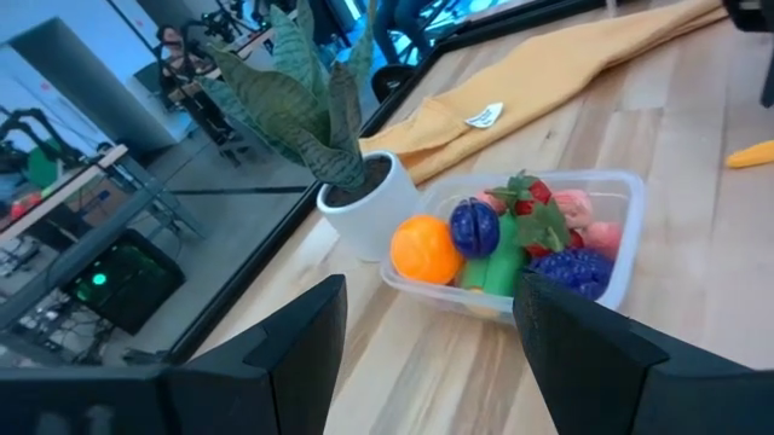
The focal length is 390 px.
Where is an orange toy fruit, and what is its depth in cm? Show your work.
Location: (426, 257)
Edges: (421, 281), (434, 217)
Span in pixels = sqrt((434 - 421)^2 + (281 - 217)^2) = 65 px
True span: about 4.8 cm
Distance from the camera = focal length * true span / span in pixels = 390 * 4.8 / 65 = 28.8 cm
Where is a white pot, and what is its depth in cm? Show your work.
Location: (367, 221)
Edges: (339, 232), (411, 179)
Span in pixels = sqrt((411 - 339)^2 + (232 - 179)^2) = 89 px
True span: about 8.8 cm
Distance from the camera = focal length * true span / span in pixels = 390 * 8.8 / 89 = 38.6 cm
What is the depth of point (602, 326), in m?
0.071
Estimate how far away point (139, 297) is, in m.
2.570
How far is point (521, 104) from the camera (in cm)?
47.6
